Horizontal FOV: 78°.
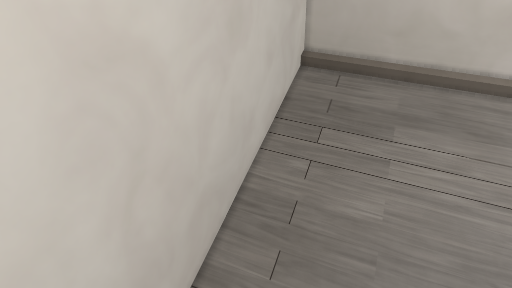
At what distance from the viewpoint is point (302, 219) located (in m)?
1.663

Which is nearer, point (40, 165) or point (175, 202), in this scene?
point (40, 165)

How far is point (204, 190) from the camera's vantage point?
53.99 inches

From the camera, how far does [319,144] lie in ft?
6.584

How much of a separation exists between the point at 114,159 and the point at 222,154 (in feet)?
2.279

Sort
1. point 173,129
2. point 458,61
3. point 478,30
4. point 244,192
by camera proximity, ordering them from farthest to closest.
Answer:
point 458,61 → point 478,30 → point 244,192 → point 173,129

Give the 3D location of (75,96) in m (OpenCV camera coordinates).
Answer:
(-0.374, -0.098, 0.656)

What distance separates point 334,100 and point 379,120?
0.345 meters

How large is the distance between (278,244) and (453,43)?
179.7 cm

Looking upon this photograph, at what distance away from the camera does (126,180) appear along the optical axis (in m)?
0.869

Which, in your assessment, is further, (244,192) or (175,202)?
(244,192)

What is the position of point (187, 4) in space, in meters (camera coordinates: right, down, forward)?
(-0.205, -0.418, 0.950)

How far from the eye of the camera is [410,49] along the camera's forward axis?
7.495ft

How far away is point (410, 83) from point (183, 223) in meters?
1.958

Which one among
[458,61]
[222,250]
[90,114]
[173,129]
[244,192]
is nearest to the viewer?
[90,114]

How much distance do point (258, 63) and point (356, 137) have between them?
824mm

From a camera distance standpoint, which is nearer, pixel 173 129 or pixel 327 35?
pixel 173 129

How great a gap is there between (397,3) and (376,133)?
880 mm

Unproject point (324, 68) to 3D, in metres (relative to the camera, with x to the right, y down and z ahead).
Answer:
(0.549, -0.605, 2.541)

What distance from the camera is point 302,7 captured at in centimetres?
224.3

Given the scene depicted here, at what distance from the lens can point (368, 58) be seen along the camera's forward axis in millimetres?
2451

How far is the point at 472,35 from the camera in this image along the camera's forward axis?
2.073m

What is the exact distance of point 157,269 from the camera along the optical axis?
1.141 metres
